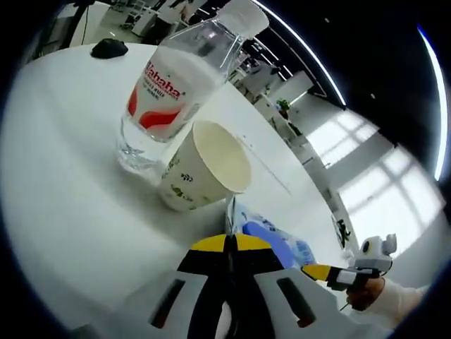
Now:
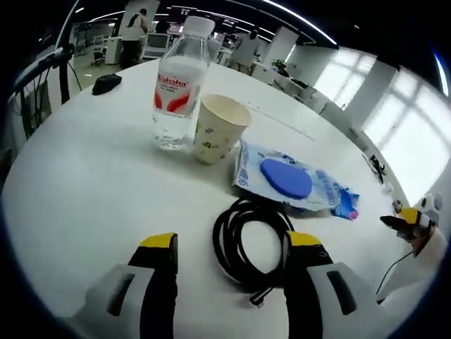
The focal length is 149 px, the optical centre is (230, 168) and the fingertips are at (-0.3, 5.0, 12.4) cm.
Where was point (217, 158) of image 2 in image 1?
[185, 208]
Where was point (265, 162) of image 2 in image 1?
[247, 225]
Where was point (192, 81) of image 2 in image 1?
[192, 94]
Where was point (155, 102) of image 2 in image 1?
[129, 102]
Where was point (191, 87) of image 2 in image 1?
[186, 102]
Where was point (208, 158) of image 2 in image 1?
[173, 204]
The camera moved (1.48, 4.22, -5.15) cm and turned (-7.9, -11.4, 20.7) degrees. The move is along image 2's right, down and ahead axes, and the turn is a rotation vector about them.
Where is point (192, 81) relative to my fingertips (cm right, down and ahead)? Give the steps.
Same point in image 1: (192, 94)
Lens distortion: too large to triangulate
Estimated depth ~ 13.3 cm
Right of the camera ~ -4.0 cm
Down from the camera ~ -9.0 cm
From the fingertips = (right, down, depth) - fingertips = (-4.0, -9.0, 13.3) - (-0.3, 5.0, 12.4) = (-3.7, -14.0, 0.9) cm
If I closed now, would that point be between the fingertips? no
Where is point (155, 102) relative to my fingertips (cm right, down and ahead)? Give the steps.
Same point in image 1: (129, 102)
Lens distortion: too large to triangulate
Estimated depth ~ 14.6 cm
Right of the camera ~ -8.8 cm
Down from the camera ~ -7.8 cm
From the fingertips = (right, down, depth) - fingertips = (-8.8, -7.8, 14.6) - (-0.3, 5.0, 12.4) = (-8.5, -12.8, 2.2) cm
If I closed now, would that point be between the fingertips? no
